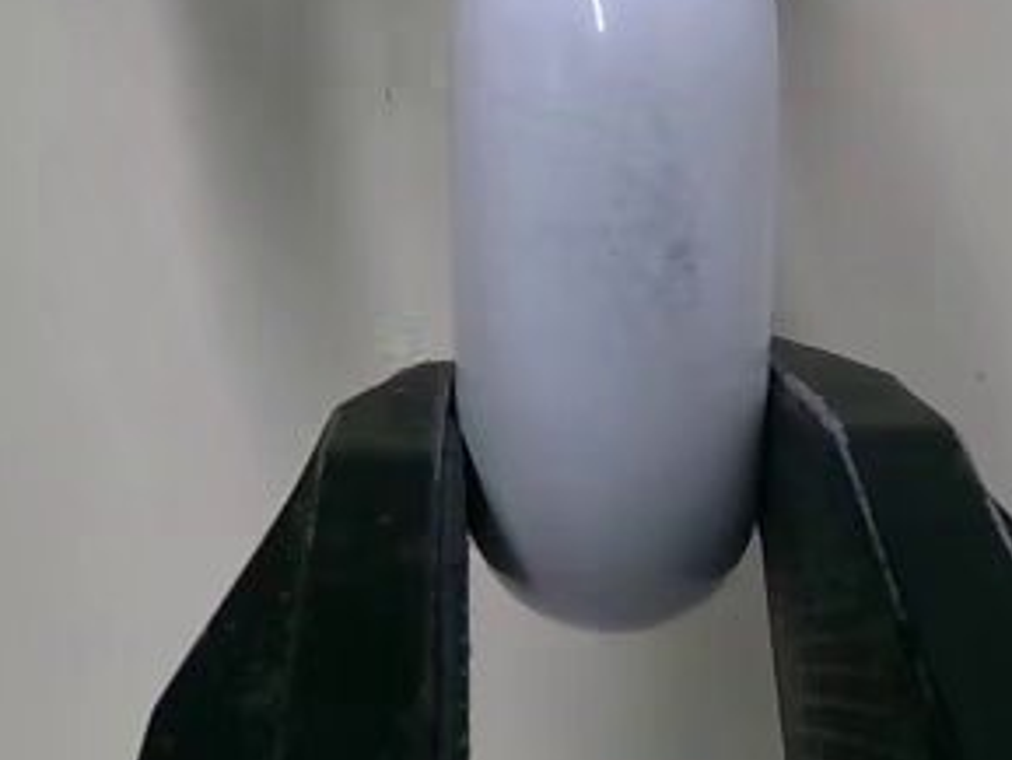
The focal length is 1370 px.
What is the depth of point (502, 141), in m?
0.080
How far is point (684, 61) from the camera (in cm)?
7.8
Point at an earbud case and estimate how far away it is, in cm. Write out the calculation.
Pixel: (614, 222)
Edge pixels: (456, 238), (775, 238)
Apparent size = 775 − 456 = 319 px
Actual size ≈ 1.9 cm
Distance = focal length × actual size / apparent size = 1370 × 1.9 / 319 = 8.2 cm
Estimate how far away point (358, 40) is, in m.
0.194
